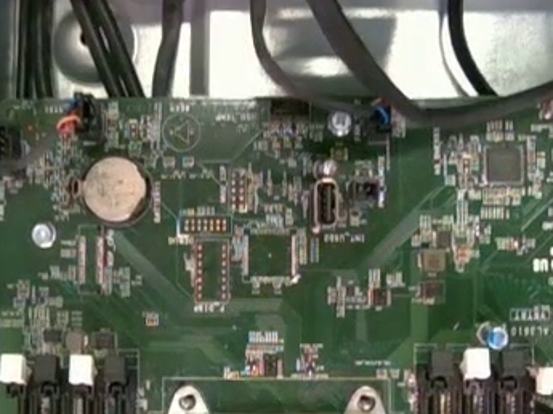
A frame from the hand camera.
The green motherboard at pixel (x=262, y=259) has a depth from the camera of 20cm.
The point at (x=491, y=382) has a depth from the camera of 19cm.
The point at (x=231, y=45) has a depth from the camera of 22cm.
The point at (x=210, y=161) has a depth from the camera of 20cm.
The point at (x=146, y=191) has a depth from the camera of 20cm.
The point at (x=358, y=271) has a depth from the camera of 20cm.
